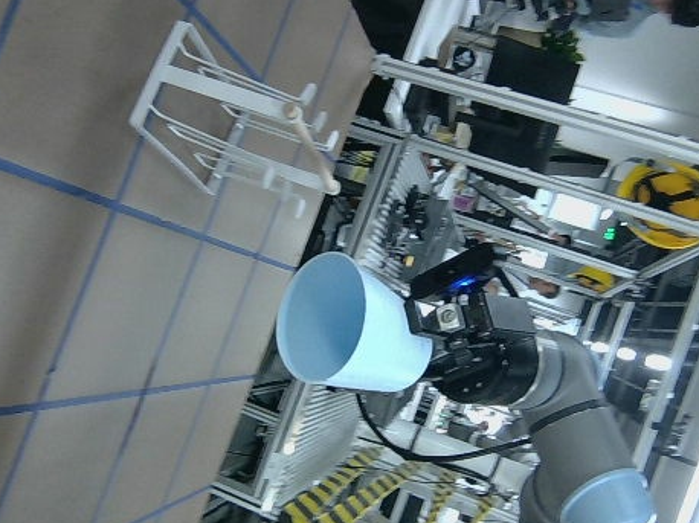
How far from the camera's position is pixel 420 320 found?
506mm

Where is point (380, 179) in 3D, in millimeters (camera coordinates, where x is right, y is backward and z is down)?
(93, -2111, -244)

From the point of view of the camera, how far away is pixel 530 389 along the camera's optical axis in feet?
1.716

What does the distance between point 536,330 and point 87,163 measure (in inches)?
19.00

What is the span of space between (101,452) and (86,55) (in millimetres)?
537

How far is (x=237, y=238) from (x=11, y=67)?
0.580m

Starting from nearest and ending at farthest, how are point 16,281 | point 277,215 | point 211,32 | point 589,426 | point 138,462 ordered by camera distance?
point 589,426
point 16,281
point 211,32
point 138,462
point 277,215

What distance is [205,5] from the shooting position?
85.0 cm

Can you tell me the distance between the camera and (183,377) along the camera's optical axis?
3.753 ft

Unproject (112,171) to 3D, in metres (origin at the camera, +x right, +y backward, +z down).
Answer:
(-0.258, -0.784, -0.098)

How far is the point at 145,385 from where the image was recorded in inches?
40.21

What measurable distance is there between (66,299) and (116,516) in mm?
443

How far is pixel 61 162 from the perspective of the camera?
70.1 cm

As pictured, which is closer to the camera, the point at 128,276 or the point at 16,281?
the point at 16,281

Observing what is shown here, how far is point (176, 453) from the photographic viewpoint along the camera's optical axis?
1.207 metres

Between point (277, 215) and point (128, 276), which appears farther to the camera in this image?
point (277, 215)

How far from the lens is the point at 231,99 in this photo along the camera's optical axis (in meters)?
0.776

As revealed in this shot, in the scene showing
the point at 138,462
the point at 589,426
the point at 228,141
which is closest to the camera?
the point at 589,426

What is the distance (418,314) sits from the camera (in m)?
0.507

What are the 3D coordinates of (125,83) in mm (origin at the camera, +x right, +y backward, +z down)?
(-234, -757, -187)

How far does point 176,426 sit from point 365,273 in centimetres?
79.4

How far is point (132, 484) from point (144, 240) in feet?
1.372

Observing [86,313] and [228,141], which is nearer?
[86,313]
